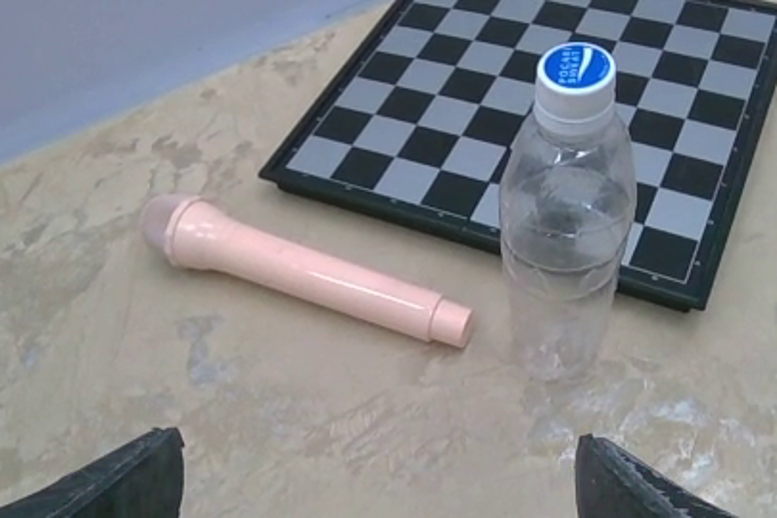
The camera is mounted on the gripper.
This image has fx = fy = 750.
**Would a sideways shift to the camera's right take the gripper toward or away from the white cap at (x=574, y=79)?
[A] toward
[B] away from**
A

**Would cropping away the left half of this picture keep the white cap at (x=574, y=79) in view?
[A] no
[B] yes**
B

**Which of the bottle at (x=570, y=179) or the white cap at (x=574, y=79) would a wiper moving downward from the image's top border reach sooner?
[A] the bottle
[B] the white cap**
B

